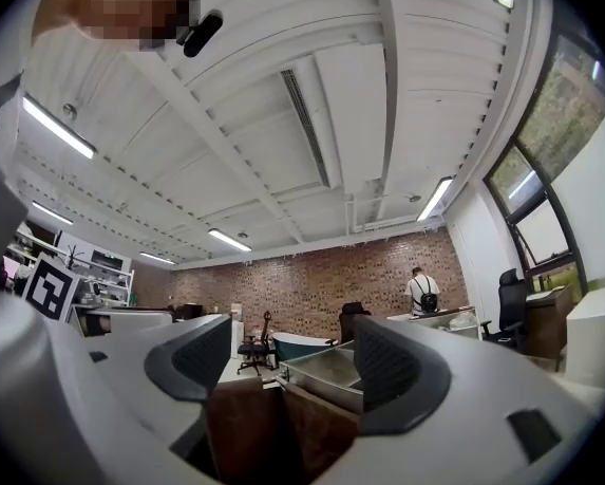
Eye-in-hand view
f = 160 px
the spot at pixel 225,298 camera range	417.6 centimeters.
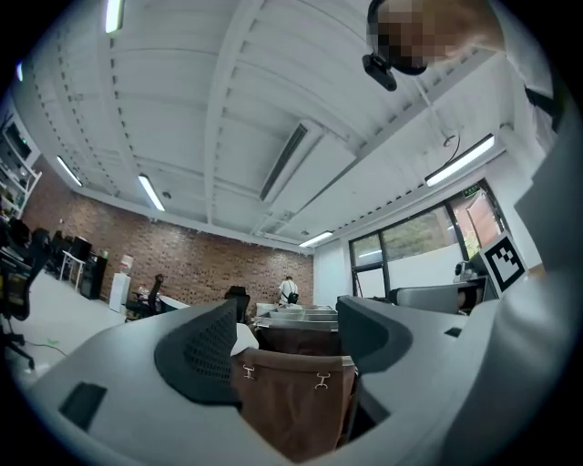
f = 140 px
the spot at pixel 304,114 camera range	125.2 centimeters.
